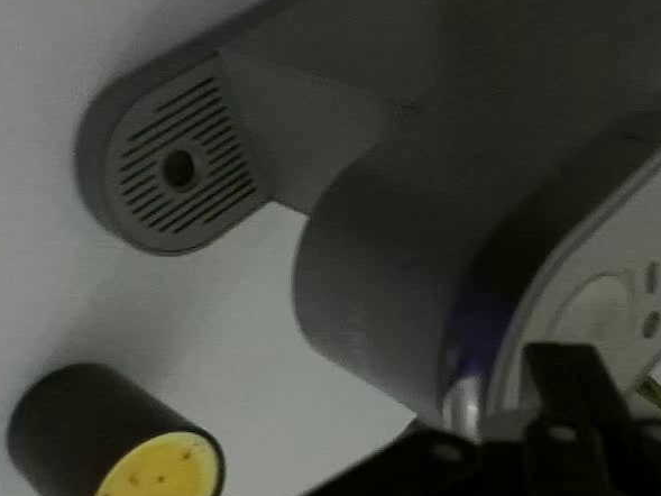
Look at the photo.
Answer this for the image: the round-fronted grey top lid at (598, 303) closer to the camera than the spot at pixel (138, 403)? yes
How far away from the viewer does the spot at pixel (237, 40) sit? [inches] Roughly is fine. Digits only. 19
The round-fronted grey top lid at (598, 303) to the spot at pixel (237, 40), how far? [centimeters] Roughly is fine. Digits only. 27
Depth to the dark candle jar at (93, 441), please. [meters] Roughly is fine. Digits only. 0.45
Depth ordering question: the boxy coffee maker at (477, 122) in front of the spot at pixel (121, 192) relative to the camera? yes
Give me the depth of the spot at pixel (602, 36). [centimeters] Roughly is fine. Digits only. 38
